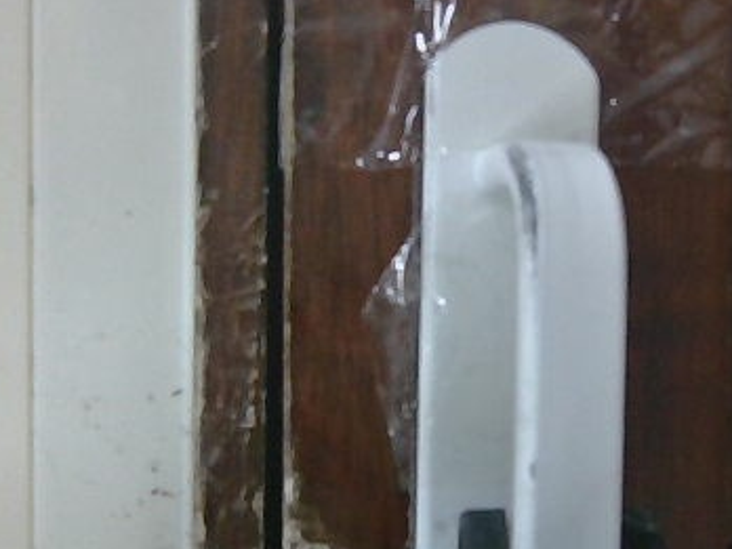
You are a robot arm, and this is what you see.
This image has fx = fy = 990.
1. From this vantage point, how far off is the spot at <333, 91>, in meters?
0.17 meters
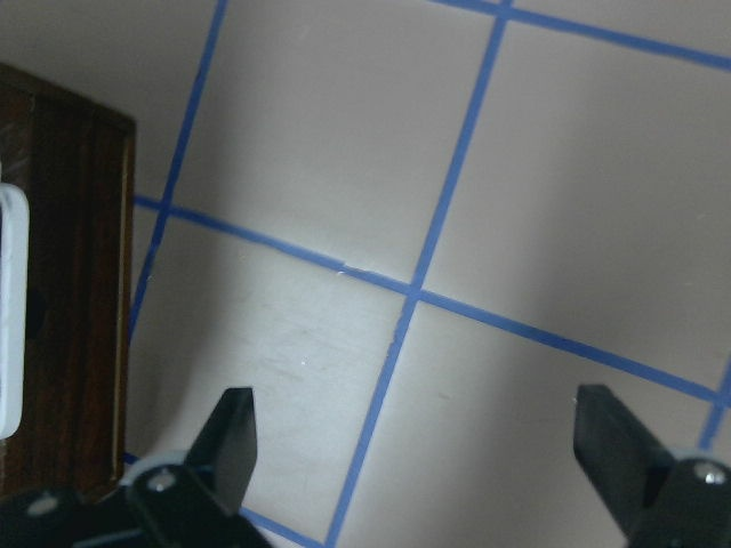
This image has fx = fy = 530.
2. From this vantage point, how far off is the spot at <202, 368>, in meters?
0.49 meters
